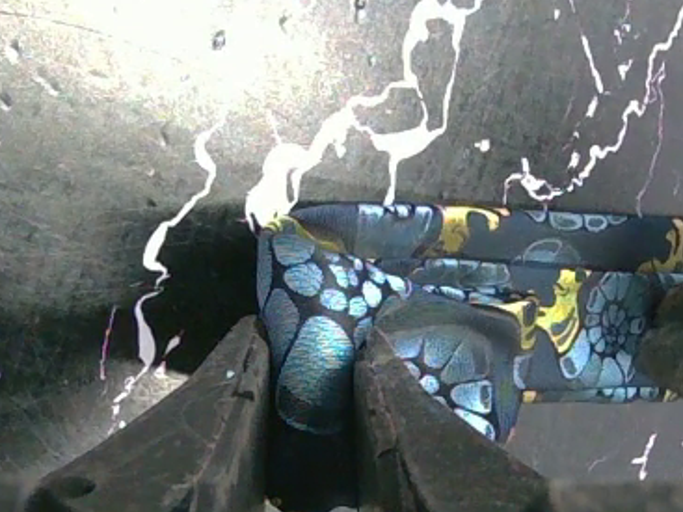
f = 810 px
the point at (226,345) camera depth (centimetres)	13
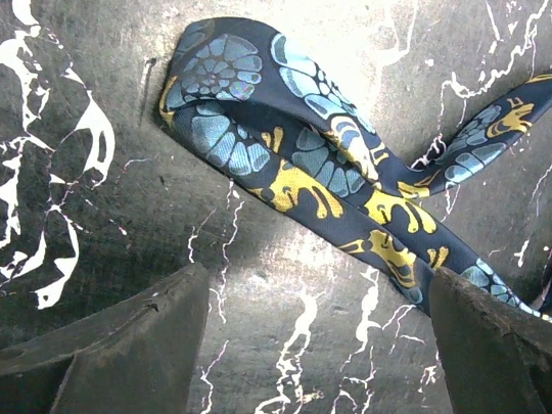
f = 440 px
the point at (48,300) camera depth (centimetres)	17
